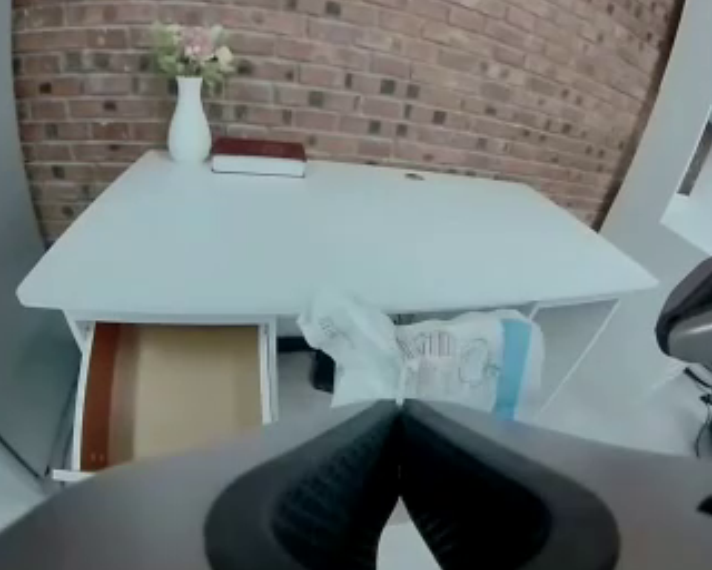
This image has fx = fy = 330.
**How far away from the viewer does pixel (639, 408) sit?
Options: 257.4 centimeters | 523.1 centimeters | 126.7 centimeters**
126.7 centimeters

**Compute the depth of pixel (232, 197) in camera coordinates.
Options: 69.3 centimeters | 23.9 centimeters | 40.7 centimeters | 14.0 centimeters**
69.3 centimeters

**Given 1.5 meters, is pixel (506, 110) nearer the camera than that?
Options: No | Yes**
Yes

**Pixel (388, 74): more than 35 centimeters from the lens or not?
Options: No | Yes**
Yes

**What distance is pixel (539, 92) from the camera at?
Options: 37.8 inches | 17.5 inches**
37.8 inches

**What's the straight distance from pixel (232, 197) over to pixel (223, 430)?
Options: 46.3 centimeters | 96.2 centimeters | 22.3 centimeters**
46.3 centimeters

